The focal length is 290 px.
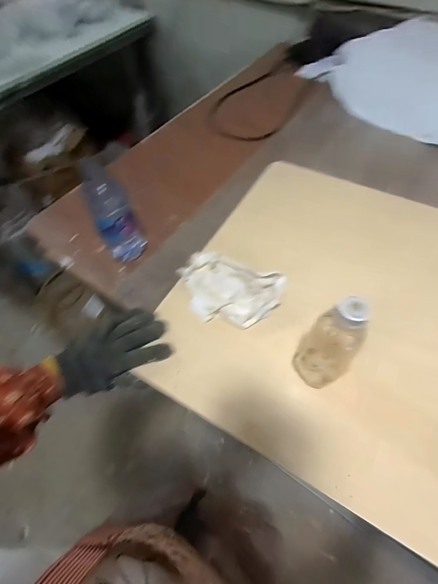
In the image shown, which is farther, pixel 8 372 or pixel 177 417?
pixel 177 417

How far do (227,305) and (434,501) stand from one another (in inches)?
23.53

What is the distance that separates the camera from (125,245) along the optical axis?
523mm

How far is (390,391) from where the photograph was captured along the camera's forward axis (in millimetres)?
685

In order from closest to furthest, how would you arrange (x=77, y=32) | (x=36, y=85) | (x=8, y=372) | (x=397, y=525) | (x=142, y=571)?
(x=142, y=571) < (x=8, y=372) < (x=397, y=525) < (x=36, y=85) < (x=77, y=32)

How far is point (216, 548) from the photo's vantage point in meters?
0.389

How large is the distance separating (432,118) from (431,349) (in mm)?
523

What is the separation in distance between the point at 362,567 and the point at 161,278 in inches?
42.35

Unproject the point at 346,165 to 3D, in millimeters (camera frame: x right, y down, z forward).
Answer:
(289, -286, 667)

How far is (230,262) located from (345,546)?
3.428 feet

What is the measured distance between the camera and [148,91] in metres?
1.502

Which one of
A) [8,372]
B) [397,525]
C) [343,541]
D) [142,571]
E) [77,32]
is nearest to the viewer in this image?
[142,571]

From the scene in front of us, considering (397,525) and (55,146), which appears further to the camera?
(55,146)

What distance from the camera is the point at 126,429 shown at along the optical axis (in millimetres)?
1103

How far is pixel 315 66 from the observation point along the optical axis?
2.958ft

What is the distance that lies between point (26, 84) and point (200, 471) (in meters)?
1.538

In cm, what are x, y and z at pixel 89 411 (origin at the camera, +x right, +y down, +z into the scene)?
(-46.2, 42.5, 104.9)

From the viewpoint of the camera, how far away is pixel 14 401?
1.091 ft

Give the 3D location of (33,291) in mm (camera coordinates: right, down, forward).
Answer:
(-932, -4, 1479)

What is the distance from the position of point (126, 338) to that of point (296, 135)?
625 millimetres

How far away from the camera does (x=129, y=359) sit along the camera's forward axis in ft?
1.348

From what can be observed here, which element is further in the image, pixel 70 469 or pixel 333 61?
pixel 70 469

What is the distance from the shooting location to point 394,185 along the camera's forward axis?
2.109 ft
